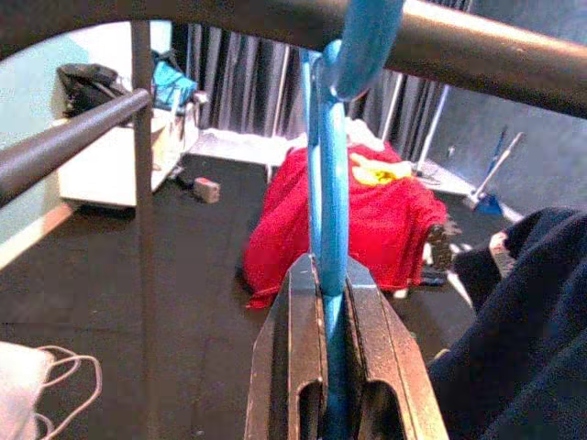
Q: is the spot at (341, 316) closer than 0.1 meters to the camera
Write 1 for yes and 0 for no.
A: 1
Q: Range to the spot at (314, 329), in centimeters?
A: 7.2 centimeters.
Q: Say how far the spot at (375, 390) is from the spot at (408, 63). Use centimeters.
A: It comes to 8.4 centimeters.
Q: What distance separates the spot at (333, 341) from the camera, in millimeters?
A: Maybe 76 millimeters.
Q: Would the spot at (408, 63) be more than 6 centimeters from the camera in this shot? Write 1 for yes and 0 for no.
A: 1
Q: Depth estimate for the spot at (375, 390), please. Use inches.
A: Maybe 2.6 inches.
